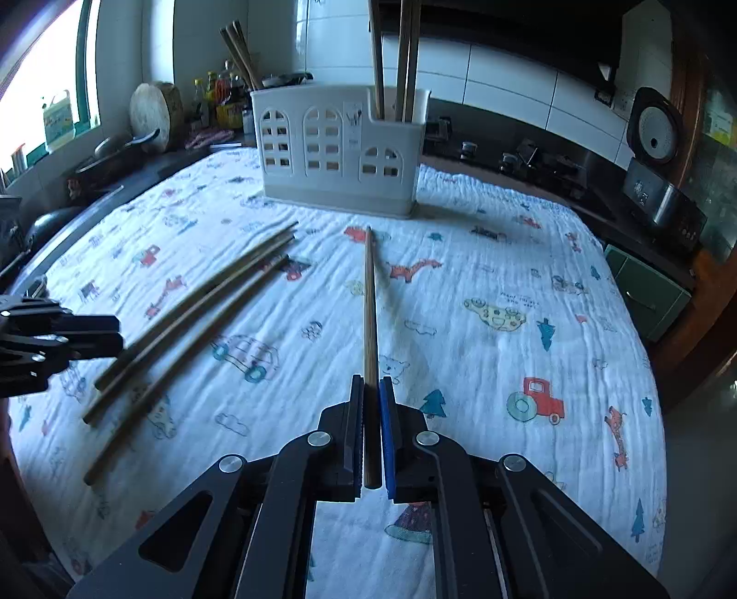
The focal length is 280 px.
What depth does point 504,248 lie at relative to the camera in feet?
0.89

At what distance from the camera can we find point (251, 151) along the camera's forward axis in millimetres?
510

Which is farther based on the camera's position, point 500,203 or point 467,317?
point 500,203

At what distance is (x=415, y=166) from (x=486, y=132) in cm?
85.5

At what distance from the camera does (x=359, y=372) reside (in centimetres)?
16.2

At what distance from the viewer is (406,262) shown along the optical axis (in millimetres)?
237

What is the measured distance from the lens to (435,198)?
34.4 cm

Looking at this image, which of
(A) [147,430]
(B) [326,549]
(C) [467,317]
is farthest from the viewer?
(C) [467,317]

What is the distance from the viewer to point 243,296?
19.9cm

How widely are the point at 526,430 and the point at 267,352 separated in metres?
0.16

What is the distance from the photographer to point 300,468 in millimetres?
61

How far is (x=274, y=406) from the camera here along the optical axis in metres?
0.14

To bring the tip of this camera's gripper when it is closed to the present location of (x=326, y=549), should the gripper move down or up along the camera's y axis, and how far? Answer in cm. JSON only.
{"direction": "down", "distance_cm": 7.0}

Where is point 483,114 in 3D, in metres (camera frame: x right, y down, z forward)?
(0.419, -0.720, 0.777)

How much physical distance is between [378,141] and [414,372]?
21.5cm

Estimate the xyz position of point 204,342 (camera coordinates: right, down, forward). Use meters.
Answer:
(-0.110, 0.019, 0.168)

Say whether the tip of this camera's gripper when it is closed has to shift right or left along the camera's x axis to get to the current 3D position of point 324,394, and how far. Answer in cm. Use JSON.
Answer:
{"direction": "left", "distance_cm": 2.5}

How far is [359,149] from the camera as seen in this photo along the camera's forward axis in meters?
0.25

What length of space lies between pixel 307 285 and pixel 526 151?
0.84 meters

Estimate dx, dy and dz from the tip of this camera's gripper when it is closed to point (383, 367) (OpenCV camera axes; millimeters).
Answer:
(8, -5, 36)

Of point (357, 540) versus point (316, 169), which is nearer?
point (357, 540)

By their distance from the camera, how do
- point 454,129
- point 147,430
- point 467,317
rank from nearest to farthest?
point 147,430 < point 467,317 < point 454,129

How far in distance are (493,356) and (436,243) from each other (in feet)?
0.44

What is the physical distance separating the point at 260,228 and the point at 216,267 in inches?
2.67

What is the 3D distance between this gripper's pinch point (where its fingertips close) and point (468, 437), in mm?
62

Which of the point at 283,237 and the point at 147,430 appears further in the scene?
the point at 283,237

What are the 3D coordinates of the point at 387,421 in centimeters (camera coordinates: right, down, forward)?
(0.6, 3.4, 8.4)
